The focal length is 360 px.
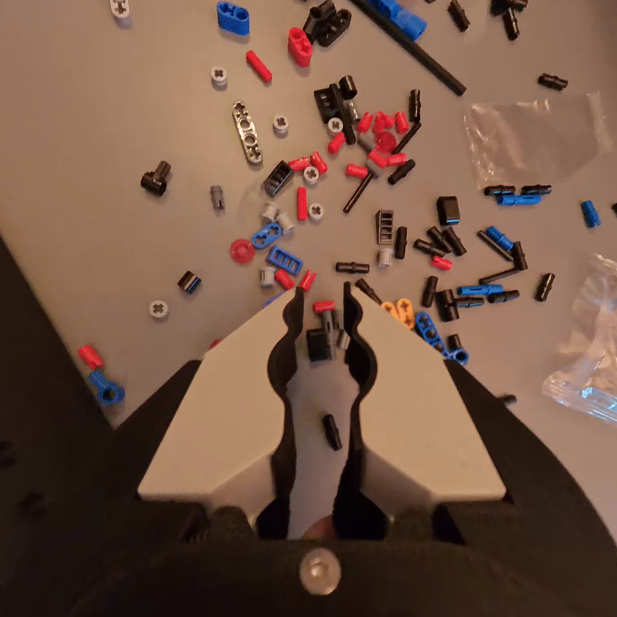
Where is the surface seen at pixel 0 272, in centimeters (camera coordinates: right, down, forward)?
(-11.9, -1.3, 14.4)

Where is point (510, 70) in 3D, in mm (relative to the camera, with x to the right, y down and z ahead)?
(117, -136, 207)

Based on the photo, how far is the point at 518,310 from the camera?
0.615ft

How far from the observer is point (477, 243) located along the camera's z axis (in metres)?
0.19

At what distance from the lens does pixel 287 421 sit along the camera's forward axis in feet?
0.25

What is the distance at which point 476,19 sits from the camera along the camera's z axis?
20.8 centimetres

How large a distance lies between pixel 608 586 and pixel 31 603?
0.268 ft

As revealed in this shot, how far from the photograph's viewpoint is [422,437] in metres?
0.07

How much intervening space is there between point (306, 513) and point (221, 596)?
126mm

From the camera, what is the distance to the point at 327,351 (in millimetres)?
164

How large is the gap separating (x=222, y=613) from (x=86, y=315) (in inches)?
5.69

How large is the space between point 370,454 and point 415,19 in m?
0.22

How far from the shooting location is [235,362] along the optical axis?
0.09 metres

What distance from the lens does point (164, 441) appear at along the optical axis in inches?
2.84

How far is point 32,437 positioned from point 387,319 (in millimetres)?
133

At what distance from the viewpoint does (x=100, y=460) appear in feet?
0.23

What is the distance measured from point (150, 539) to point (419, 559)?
1.63 inches

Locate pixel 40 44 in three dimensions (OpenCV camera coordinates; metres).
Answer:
(-0.118, -0.116, 0.169)
